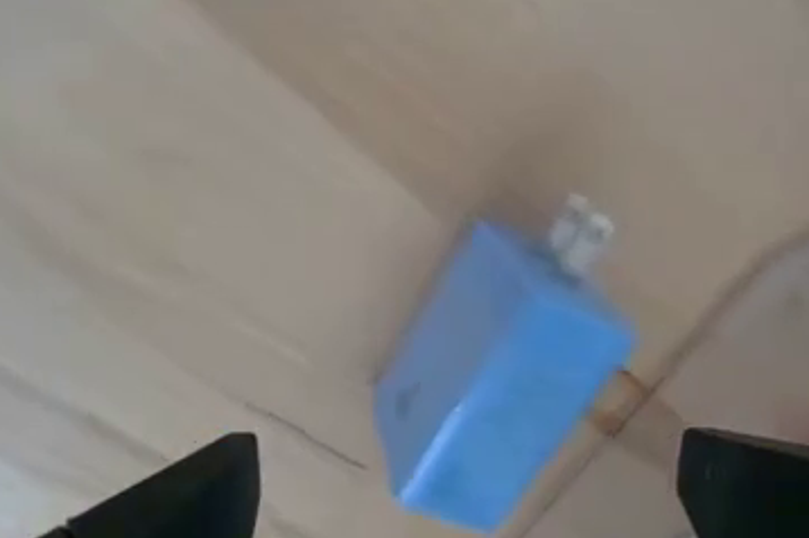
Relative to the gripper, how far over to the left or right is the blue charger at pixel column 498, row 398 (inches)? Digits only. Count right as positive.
0.3
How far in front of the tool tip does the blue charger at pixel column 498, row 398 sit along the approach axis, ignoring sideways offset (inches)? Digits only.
1.6
